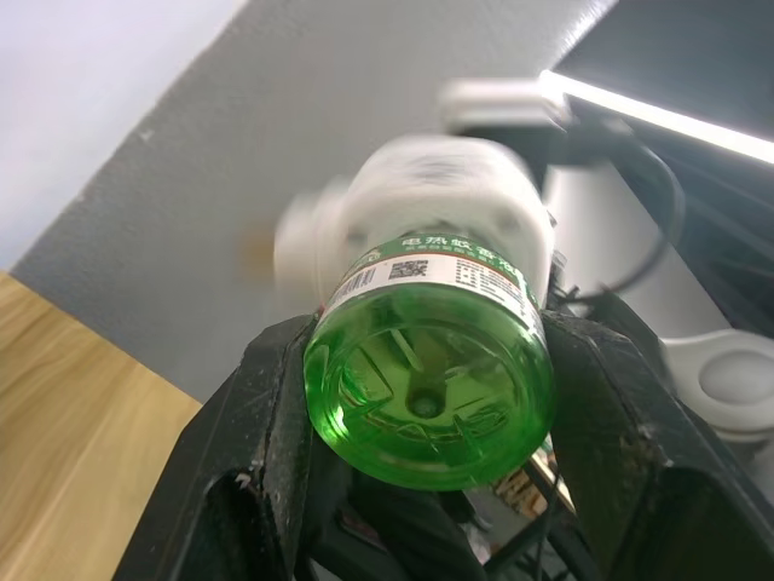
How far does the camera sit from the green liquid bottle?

3.3 inches.

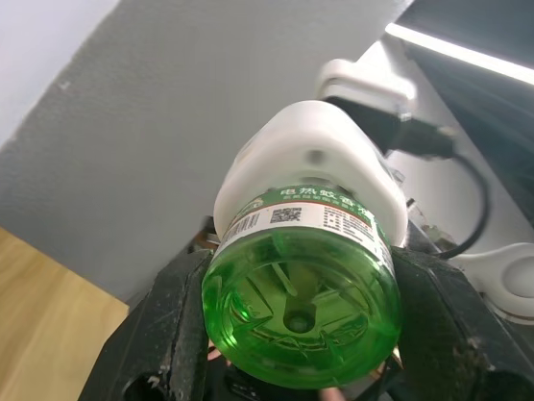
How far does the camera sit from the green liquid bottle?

3.2 inches.

